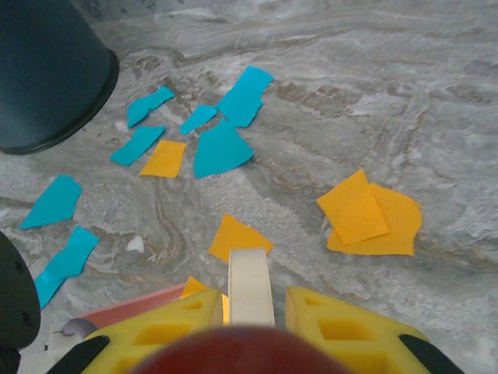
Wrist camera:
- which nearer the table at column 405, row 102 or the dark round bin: table
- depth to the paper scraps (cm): 34.2
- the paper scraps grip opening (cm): 6.3
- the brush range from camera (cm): 16.0
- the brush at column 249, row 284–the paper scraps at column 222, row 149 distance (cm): 20.7
